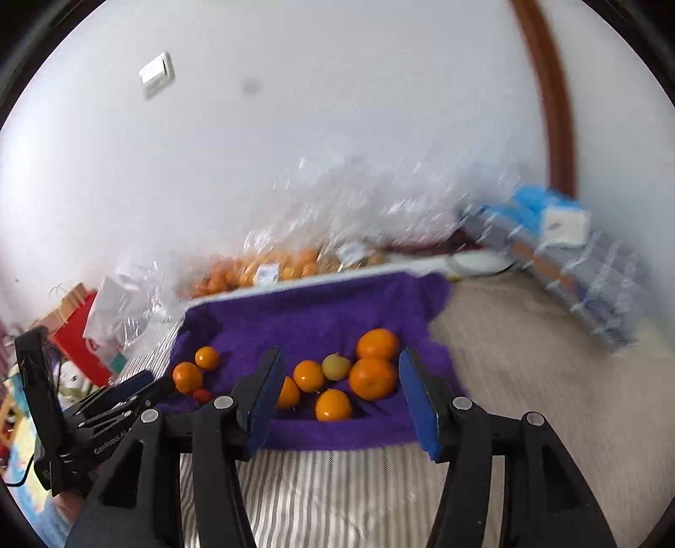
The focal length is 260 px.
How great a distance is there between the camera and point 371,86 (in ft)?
1.18

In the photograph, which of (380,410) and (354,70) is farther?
(354,70)

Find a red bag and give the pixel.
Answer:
(79,332)

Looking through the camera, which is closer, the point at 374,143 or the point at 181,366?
the point at 181,366

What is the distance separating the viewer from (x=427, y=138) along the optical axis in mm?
406

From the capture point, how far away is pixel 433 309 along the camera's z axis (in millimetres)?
304

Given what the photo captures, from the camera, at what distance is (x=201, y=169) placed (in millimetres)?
438

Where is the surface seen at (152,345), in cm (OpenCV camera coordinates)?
(-37.5, 11.5, 40.2)

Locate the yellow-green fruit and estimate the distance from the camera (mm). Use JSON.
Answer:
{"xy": [335, 366], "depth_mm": 246}

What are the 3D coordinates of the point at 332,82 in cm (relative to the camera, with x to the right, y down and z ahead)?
(-1.8, -36.4, 35.7)

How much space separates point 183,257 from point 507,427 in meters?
0.50

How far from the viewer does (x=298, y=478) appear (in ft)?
0.59

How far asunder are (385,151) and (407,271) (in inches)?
9.81

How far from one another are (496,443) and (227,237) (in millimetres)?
565

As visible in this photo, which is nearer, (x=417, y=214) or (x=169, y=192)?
(x=417, y=214)

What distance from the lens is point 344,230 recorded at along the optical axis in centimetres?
42.8

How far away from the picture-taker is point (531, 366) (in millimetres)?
203

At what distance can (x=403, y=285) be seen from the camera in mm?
318

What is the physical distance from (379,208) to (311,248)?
0.14 meters
